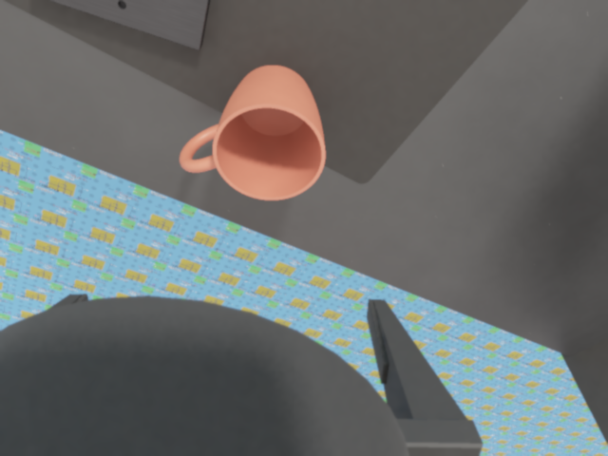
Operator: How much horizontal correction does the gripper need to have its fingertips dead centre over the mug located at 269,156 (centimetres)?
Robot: Roughly 6.6 centimetres.
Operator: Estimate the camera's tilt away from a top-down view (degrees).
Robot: Roughly 43°.
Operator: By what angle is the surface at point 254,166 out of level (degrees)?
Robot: Roughly 86°.
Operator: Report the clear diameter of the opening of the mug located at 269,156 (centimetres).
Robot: Roughly 7.7 centimetres.
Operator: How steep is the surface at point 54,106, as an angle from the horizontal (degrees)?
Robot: Roughly 0°.
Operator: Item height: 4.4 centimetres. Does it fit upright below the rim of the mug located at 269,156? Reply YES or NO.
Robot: YES.
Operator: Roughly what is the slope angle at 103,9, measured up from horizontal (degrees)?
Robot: Roughly 0°.
